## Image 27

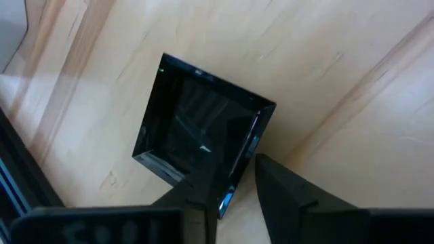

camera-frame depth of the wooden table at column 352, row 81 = 9.2 centimeters.
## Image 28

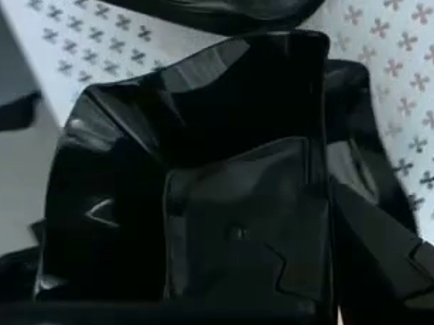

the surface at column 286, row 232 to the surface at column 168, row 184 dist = 8.1 centimeters.
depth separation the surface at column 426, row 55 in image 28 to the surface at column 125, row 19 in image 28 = 4.8 centimeters.
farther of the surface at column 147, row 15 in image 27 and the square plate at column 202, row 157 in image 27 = The surface at column 147, row 15 in image 27.
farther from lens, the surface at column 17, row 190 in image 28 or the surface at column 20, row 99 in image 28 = The surface at column 17, row 190 in image 28.
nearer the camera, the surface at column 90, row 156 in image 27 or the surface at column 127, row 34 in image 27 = The surface at column 127, row 34 in image 27.
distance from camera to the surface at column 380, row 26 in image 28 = 16.3 centimeters.
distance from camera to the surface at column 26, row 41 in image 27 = 19.1 centimeters.
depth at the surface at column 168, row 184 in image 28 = 15.5 centimeters.
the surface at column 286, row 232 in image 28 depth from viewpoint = 7.8 centimeters.
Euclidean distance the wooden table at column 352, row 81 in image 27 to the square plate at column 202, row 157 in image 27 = 7.6 centimeters.
